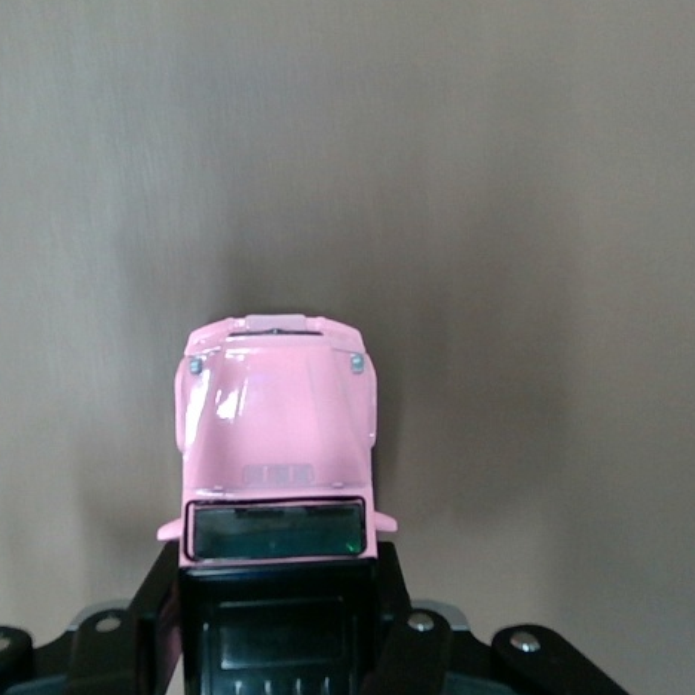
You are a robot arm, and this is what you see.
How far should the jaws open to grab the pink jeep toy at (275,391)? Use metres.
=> The pink jeep toy at (275,391): about 0.047 metres.
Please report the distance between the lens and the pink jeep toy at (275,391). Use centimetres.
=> About 13.2 centimetres.
